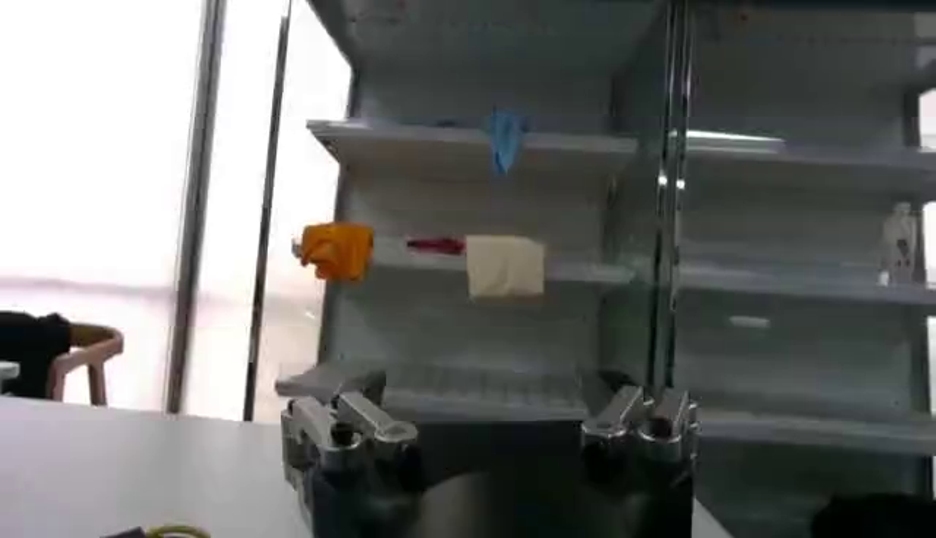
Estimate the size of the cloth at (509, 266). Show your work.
Physical size ≈ 19.2 cm
Endpoints: (467, 266), (543, 266)
Size in the image = 543 - 467 = 76 px
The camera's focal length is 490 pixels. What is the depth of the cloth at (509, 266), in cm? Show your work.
Distance from the camera = focal length * physical size / size in the image = 490 * 19.2 / 76 = 123.8 cm
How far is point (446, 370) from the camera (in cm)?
153.9
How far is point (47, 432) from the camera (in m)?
0.61
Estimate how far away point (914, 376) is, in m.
1.49
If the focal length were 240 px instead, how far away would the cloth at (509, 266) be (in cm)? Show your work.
Distance from the camera = focal length * physical size / size in the image = 240 * 19.2 / 76 = 60.6 cm
